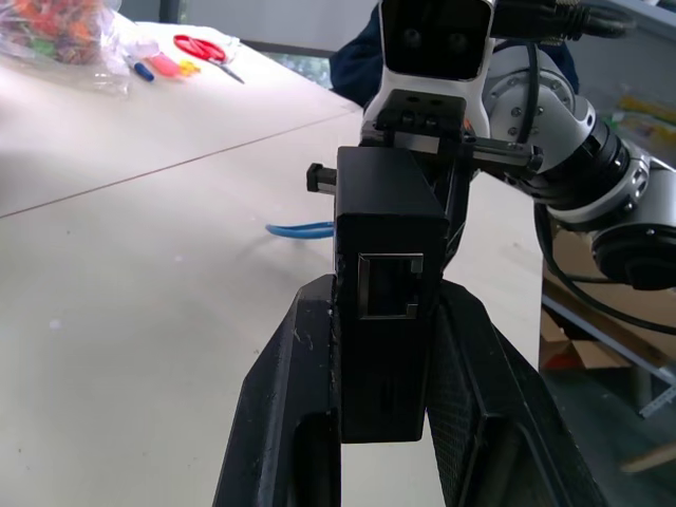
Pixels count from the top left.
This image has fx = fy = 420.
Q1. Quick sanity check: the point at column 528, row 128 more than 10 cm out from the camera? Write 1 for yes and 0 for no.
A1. 1

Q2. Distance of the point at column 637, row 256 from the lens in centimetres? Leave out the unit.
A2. 26.1

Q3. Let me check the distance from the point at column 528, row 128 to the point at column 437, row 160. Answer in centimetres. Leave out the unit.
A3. 10.3

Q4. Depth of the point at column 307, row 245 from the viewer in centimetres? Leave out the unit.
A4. 34.7

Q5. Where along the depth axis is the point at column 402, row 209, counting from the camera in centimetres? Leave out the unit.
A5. 7.8

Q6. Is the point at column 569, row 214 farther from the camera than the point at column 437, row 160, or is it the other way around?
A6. point at column 569, row 214

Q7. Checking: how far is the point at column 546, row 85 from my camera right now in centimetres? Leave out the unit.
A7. 22.5

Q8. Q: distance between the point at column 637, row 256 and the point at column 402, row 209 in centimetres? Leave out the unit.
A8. 25.5

